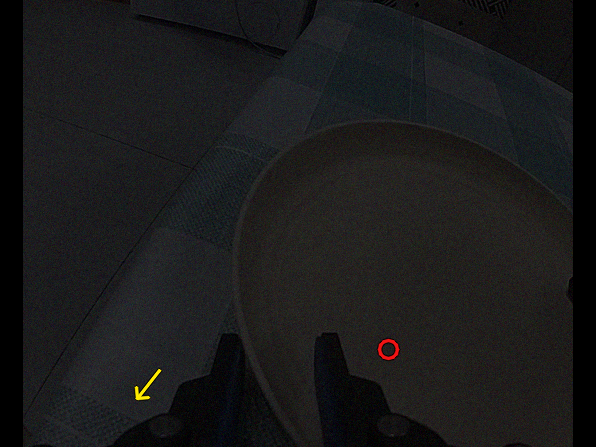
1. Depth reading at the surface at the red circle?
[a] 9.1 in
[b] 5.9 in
[b] 5.9 in
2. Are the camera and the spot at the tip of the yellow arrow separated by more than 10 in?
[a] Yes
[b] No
[b] No
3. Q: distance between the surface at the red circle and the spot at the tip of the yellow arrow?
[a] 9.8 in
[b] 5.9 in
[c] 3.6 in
[c] 3.6 in
